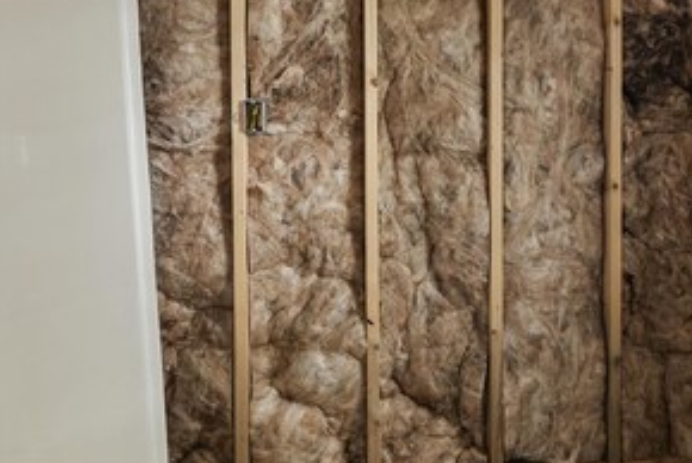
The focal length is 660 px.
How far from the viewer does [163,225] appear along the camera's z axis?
2.26 meters

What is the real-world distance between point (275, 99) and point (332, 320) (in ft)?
2.50

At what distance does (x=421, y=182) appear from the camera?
223 cm

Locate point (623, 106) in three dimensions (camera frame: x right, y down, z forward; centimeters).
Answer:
(98, -44, 216)

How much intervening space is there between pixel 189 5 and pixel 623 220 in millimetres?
1641

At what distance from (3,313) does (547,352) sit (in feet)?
5.49

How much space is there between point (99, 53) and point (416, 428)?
5.14ft

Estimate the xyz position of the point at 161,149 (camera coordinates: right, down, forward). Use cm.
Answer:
(-58, -28, 223)

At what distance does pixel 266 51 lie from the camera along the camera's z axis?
85.3 inches

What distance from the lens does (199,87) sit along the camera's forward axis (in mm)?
2192

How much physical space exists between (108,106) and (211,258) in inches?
22.9

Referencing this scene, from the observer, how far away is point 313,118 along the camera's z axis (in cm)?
220

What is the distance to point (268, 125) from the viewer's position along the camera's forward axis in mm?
2193

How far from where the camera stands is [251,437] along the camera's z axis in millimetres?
2337

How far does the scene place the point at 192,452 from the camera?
2.36 metres

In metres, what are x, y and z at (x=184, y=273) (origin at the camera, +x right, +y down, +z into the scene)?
(-0.50, 0.12, 2.28)

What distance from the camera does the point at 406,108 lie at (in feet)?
7.20

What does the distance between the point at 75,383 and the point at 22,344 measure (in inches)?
6.9
